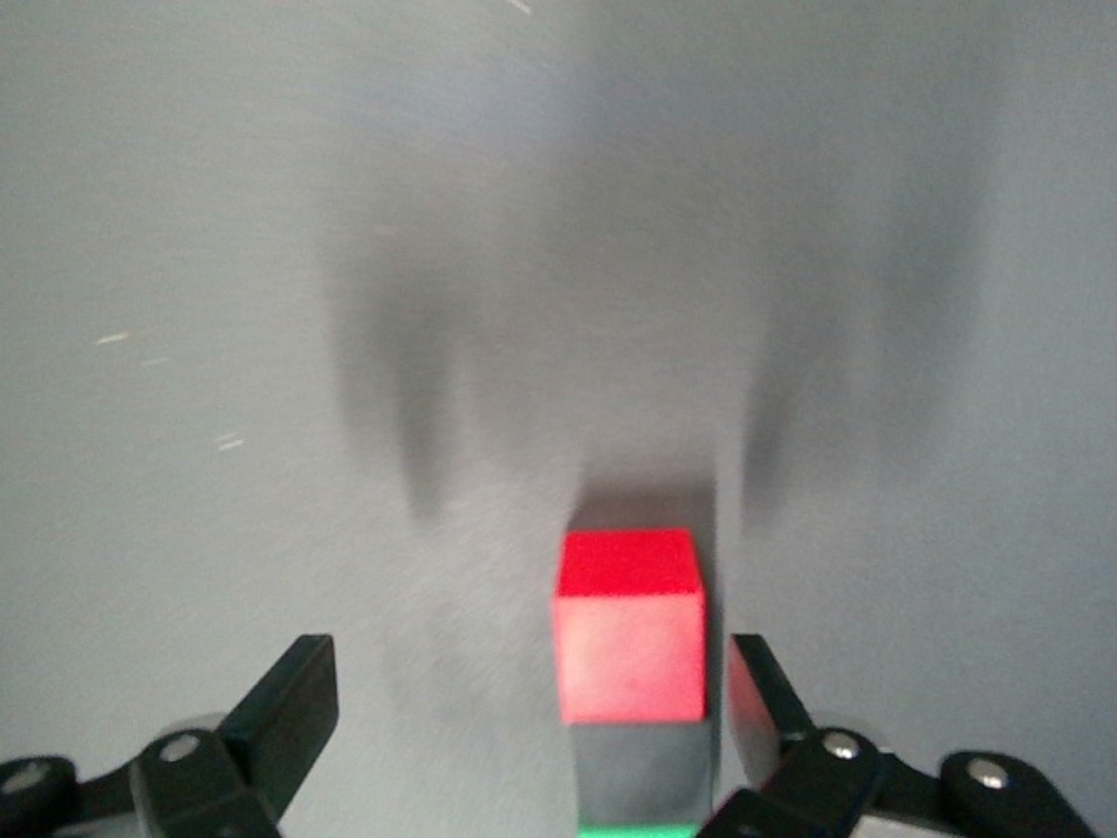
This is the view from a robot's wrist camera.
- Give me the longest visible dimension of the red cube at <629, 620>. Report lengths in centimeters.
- approx. 5.0cm
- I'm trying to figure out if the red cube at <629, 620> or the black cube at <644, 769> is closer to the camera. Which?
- the red cube
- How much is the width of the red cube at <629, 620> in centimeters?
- approx. 3.4cm
